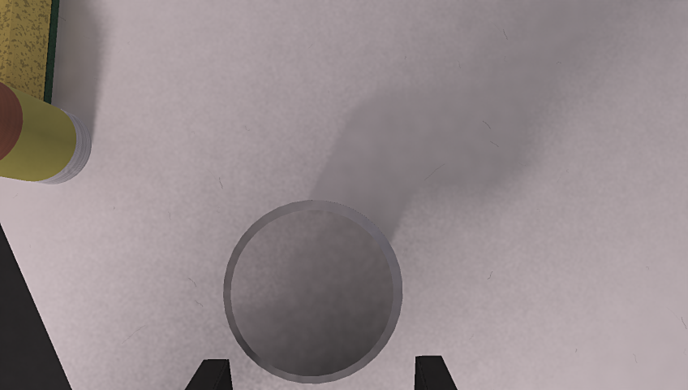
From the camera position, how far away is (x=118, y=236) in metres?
0.253

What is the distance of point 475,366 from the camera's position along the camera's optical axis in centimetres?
24.4

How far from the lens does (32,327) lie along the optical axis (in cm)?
92.6

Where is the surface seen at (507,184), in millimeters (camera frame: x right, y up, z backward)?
(115, 7, -257)

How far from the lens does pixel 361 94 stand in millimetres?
265

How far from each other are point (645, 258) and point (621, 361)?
2.81 inches

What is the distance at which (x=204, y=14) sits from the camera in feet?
0.891

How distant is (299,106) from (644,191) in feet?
0.824

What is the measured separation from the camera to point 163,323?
0.810ft

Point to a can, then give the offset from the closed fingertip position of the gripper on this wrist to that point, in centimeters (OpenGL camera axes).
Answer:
(312,292), offset (-0.4, 3.1, 0.2)

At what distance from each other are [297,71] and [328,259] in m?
0.179

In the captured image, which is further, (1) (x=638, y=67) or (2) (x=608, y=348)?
(1) (x=638, y=67)

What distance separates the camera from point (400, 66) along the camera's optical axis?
0.267 meters

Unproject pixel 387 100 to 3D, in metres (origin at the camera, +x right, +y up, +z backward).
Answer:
(0.031, 0.068, -0.264)

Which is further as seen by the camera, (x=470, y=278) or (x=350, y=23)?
(x=350, y=23)

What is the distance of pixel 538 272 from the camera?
251 mm

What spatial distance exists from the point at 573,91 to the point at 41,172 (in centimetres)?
36.5
